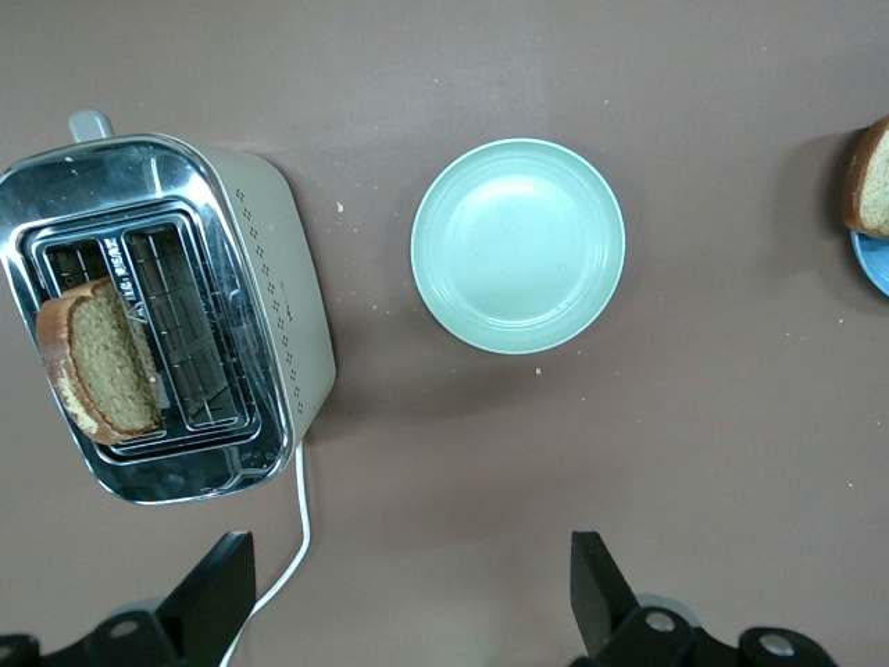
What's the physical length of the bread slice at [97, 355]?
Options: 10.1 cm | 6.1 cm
10.1 cm
